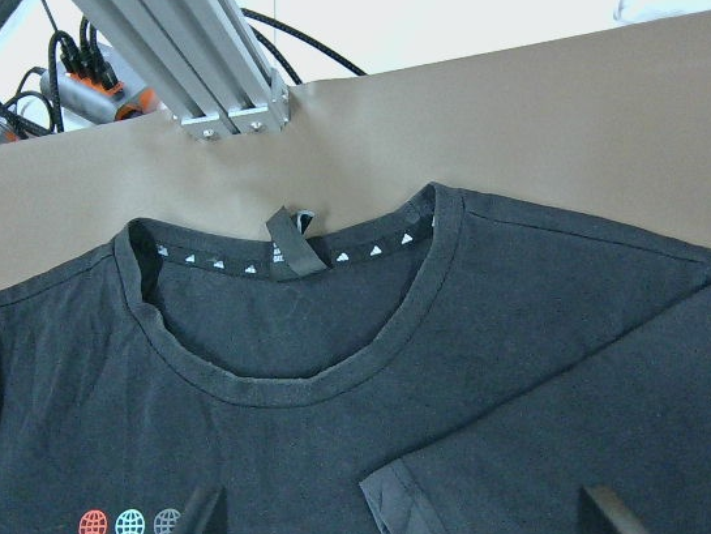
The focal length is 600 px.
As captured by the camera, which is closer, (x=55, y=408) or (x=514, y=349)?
(x=514, y=349)

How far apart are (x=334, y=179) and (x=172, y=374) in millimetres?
148

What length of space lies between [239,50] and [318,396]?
19.1 cm

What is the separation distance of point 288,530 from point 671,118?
0.297 meters

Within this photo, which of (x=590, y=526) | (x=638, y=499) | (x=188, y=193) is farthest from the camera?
(x=188, y=193)

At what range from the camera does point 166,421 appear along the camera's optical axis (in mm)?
335

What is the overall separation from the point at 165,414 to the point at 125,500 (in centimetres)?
5.0

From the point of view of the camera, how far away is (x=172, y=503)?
0.322m

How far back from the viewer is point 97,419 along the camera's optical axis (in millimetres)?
345

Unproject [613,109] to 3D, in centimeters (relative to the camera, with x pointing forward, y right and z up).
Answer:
(33.5, 14.3, 8.7)

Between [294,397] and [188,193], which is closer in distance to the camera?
[294,397]

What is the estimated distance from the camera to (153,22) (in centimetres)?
31.1

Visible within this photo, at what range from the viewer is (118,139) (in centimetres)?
40.7

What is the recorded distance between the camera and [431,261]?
0.325 meters

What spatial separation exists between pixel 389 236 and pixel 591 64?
150 mm

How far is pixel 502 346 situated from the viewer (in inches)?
12.17

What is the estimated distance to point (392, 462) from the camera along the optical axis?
300 millimetres

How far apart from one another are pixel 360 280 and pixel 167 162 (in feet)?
0.512

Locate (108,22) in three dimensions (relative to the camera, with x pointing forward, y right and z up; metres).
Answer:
(0.305, -0.124, 0.123)

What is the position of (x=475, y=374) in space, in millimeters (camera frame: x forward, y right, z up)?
(308, 61, -55)

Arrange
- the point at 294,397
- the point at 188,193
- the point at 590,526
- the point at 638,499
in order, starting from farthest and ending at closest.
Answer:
the point at 188,193
the point at 294,397
the point at 638,499
the point at 590,526

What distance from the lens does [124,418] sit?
13.46 inches

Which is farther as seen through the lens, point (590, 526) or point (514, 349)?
point (514, 349)
